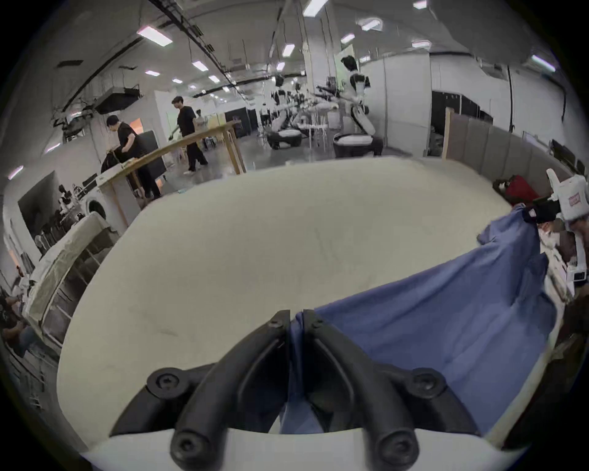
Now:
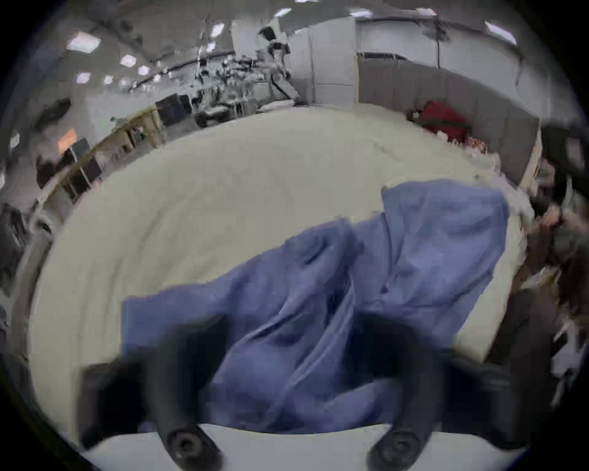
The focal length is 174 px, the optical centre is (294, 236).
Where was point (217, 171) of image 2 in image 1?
[396, 266]
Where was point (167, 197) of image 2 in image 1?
[351, 286]
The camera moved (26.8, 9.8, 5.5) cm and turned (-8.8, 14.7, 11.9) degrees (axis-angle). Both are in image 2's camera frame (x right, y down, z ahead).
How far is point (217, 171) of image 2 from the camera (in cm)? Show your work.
Same point in image 1: (396, 266)
Lens distortion: too large to triangulate
Depth ~ 29.8 cm
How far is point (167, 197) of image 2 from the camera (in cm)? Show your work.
Same point in image 1: (351, 286)
Lens distortion: too large to triangulate
Depth ~ 26.1 cm
